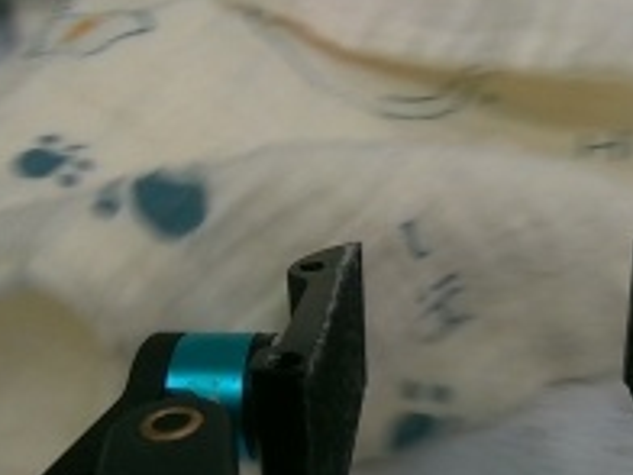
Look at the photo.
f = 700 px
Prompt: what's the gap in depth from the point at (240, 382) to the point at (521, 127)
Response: 0.083 metres

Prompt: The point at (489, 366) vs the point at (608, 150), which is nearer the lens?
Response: The point at (489, 366)

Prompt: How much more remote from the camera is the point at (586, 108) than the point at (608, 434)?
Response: 0.034 metres

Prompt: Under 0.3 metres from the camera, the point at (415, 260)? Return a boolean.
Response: True

